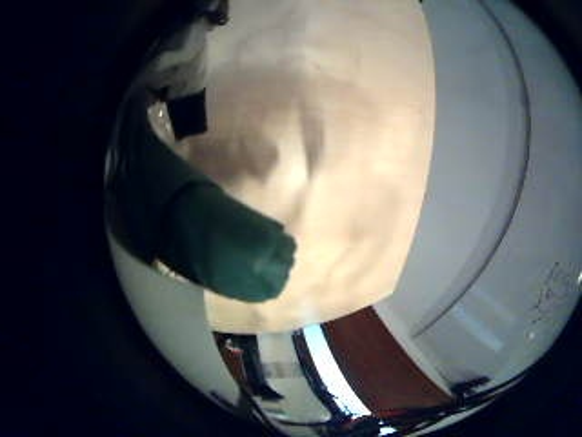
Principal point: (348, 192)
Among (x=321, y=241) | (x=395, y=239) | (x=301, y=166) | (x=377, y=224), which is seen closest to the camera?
(x=301, y=166)

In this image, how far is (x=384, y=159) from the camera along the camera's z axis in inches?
6.12

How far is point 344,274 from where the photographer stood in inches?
7.67

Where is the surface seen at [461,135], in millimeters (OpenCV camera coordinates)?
(489, -249, 463)

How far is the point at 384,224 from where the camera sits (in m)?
0.194

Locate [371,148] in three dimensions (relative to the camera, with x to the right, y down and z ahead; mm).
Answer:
(24, -48, 143)

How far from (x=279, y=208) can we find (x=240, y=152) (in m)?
0.062

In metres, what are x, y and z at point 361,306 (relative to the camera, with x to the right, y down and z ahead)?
(0.028, 0.280, 0.272)

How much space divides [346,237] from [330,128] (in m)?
0.129

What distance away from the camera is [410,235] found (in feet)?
0.783

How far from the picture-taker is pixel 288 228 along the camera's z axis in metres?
0.132

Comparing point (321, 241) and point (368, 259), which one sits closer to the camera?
point (321, 241)

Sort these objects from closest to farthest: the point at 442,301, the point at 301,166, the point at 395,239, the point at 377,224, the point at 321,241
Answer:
1. the point at 301,166
2. the point at 321,241
3. the point at 377,224
4. the point at 395,239
5. the point at 442,301

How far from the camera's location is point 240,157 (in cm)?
9.3

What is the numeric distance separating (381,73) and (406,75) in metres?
0.042

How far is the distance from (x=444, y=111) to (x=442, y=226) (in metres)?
0.566

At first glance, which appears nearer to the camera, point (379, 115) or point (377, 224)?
point (379, 115)

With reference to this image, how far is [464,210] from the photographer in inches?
19.89

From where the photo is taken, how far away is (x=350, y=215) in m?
0.161

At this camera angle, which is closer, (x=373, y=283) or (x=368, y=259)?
(x=368, y=259)

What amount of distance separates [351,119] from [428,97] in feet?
0.435

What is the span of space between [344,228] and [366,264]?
96mm

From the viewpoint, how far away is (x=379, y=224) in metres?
0.188
